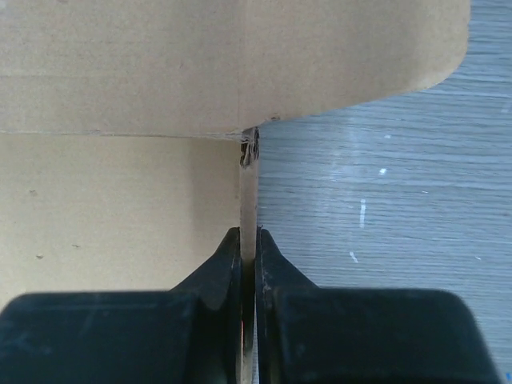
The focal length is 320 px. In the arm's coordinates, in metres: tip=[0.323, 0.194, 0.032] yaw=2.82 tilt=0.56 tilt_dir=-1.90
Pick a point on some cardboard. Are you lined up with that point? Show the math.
Cardboard: at (93, 67)
Where the gripper would land: (247, 219)
Offset right in the picture ≈ -0.044 m
Offset up in the picture ≈ 0.071 m
Picture right, in the arm's axes = (cos(yaw), sin(yaw)) = (cos(2.82), sin(2.82)) = (-0.949, 0.316)
Picture up, in the arm's axes = (-sin(yaw), cos(yaw)) = (-0.316, -0.949)
Move = offset right · picture right + offset up · picture up = -0.044 · (-0.949, 0.316) + 0.071 · (-0.316, -0.949) = (0.019, -0.081) m
Target = tip + move = (0.323, 0.194) + (0.019, -0.081) = (0.342, 0.113) m
Distance to move = √(0.019² + (-0.081)²) = 0.083 m
Lined up (within 0.02 m)? 0.083 ≥ 0.02, so no
